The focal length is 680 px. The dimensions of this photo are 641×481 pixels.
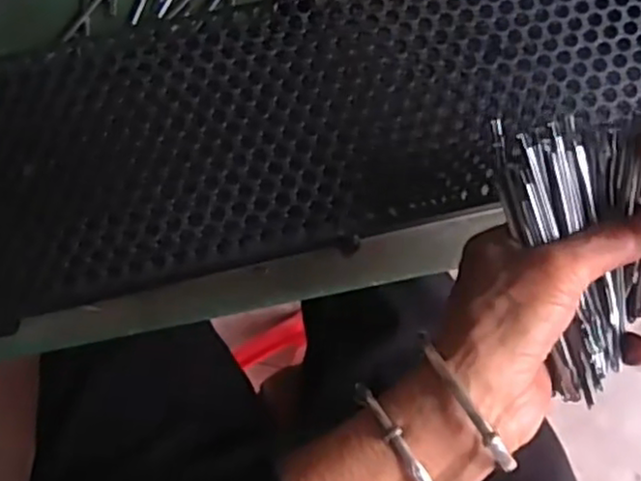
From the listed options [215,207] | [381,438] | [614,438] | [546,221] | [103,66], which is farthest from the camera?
[614,438]

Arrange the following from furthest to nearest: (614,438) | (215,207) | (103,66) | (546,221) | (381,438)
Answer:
1. (614,438)
2. (103,66)
3. (215,207)
4. (546,221)
5. (381,438)

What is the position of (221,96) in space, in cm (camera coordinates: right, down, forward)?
(-5.5, -8.1, 36.9)

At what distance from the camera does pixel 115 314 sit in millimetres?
446

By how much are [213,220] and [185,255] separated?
24mm

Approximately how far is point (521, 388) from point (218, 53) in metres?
0.23

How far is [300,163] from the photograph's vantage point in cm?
36.8

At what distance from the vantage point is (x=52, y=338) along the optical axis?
0.44 meters

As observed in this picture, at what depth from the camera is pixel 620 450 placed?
1.03 meters

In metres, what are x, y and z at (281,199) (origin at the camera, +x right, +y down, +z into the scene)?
(-0.021, -0.023, 0.366)

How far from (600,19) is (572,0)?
0.062 ft

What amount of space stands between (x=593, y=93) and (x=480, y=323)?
0.17 meters

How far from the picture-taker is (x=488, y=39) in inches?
14.62

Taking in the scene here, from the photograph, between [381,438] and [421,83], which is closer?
[381,438]

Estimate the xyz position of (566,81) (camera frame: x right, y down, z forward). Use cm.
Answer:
(13.7, -8.9, 37.0)

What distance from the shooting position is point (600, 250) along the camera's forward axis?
29.7 centimetres

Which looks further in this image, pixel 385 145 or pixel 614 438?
pixel 614 438

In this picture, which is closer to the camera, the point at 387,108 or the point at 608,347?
the point at 608,347

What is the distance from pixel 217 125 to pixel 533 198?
17.0 centimetres

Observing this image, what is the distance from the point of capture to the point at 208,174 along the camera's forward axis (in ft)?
1.19

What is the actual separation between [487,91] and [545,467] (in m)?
0.25

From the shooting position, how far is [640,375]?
3.350 feet

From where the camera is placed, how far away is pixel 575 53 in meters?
0.37
